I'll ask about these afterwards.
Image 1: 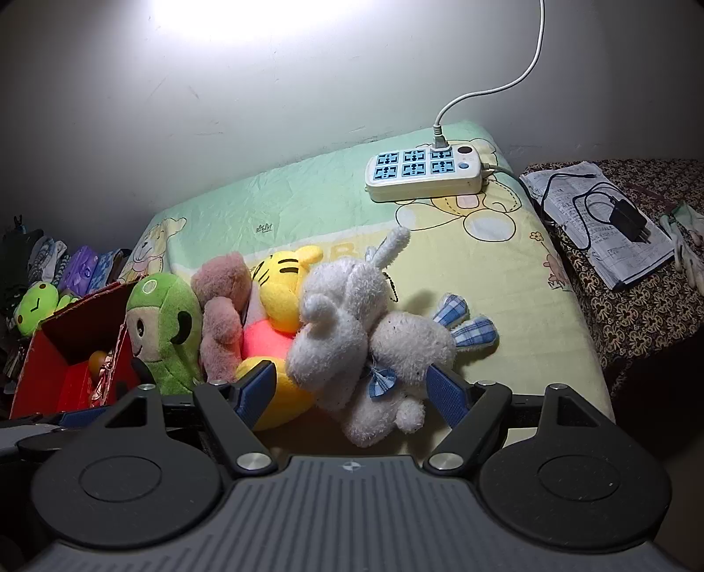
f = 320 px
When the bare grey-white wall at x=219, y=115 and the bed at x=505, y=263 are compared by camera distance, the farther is the bare grey-white wall.
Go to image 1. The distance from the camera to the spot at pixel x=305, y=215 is 49.8 cm.
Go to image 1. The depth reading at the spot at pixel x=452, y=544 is 3.6 cm.
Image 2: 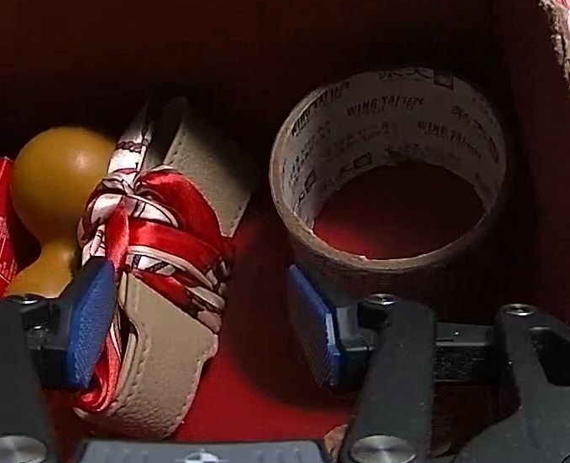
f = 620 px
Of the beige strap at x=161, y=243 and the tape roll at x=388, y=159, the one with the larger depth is the tape roll.
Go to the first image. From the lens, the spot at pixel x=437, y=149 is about 44.9 cm away.
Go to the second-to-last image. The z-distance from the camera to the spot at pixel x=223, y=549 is 3.3 cm.
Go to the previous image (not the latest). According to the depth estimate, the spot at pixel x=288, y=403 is 25.0 cm from the camera.
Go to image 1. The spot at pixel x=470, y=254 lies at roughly 36.2 cm from the camera.
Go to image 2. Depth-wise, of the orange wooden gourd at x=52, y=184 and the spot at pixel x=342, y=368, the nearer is the spot at pixel x=342, y=368.
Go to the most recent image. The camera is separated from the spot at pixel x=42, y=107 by 25.7 cm.
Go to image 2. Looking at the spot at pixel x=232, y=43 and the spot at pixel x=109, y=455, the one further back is the spot at pixel x=232, y=43.
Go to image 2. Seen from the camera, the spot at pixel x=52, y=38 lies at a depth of 22.3 cm.
